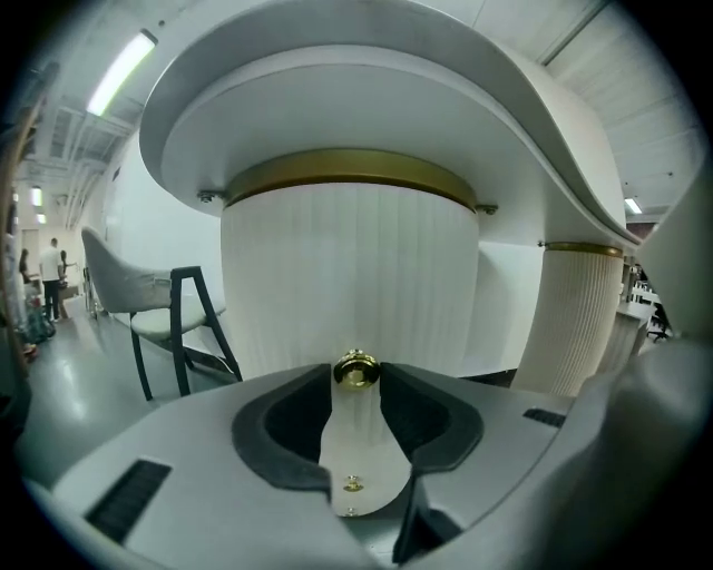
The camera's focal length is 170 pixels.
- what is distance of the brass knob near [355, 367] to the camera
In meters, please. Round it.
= 0.10
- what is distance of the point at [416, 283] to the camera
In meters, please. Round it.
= 0.11
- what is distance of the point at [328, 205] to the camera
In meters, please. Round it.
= 0.10
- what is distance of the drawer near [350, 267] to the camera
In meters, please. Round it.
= 0.10
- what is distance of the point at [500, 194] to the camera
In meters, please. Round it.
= 0.13
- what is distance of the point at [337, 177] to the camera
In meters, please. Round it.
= 0.10
